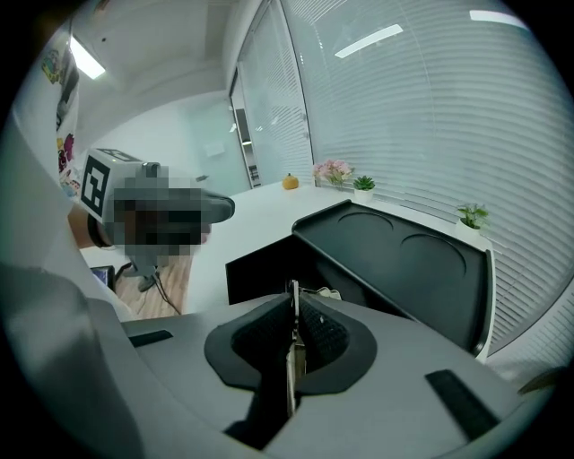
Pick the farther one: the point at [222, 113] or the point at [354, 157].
point at [222, 113]

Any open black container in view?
Yes.

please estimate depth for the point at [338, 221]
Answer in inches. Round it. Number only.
8

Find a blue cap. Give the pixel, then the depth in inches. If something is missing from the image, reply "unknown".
unknown

